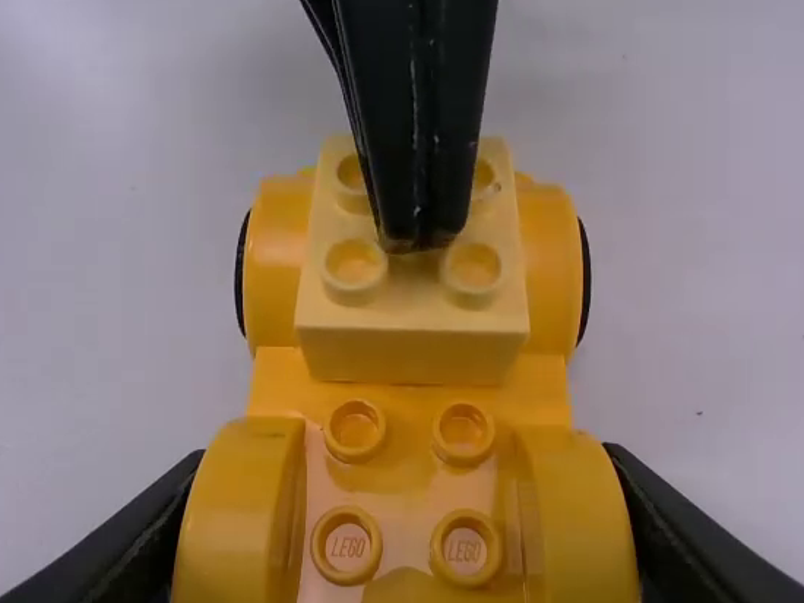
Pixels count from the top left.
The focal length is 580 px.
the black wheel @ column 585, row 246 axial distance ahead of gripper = 3 centimetres
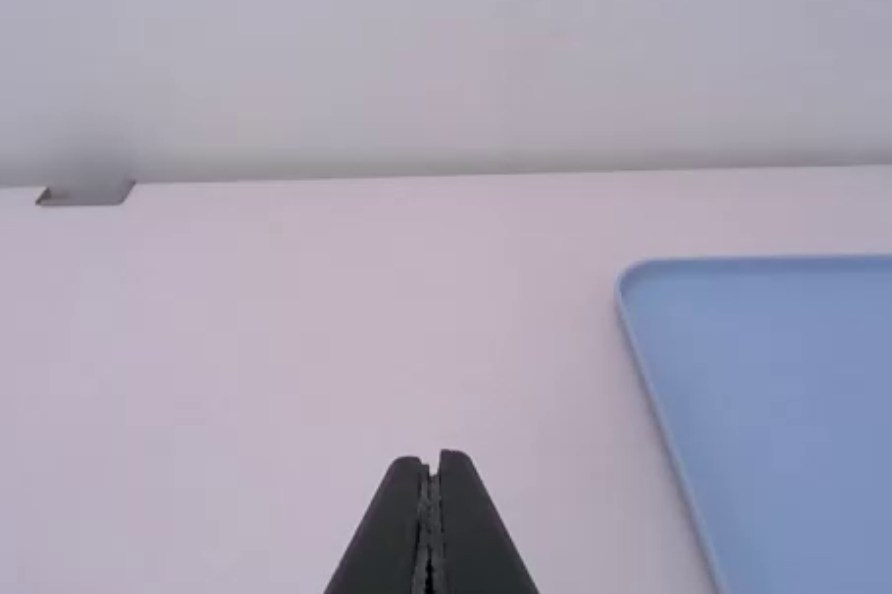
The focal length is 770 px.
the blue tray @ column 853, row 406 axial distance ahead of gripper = 22 centimetres
